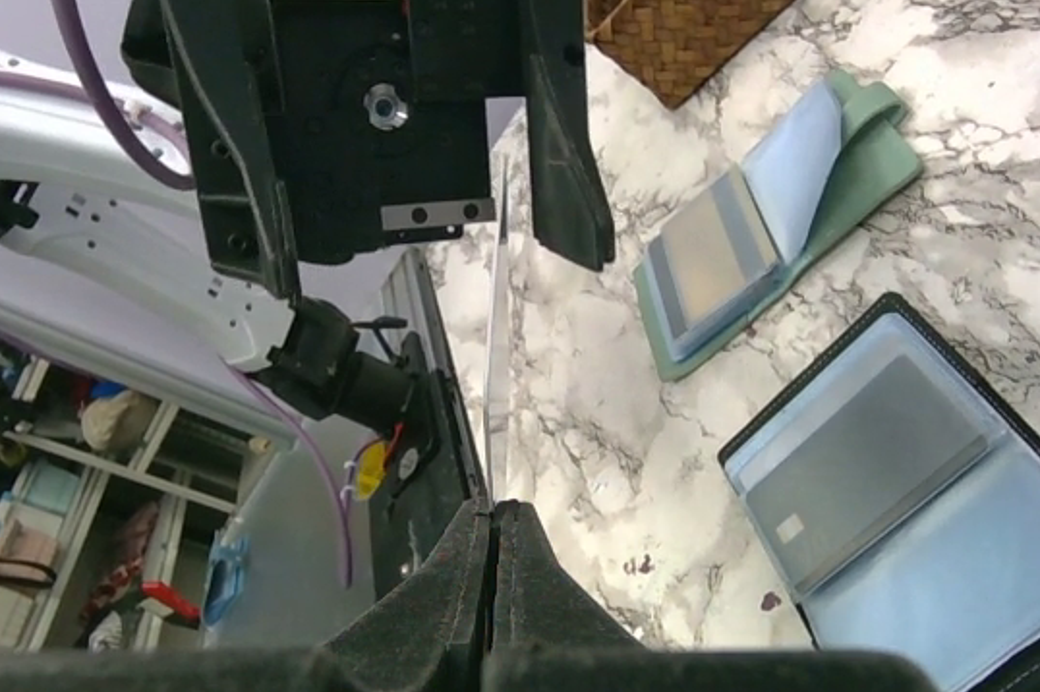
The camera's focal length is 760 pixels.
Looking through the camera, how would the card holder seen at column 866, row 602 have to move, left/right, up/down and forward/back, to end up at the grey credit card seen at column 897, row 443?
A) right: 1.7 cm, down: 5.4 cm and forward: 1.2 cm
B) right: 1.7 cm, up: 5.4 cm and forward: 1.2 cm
B
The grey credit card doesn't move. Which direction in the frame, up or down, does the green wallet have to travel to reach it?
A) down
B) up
A
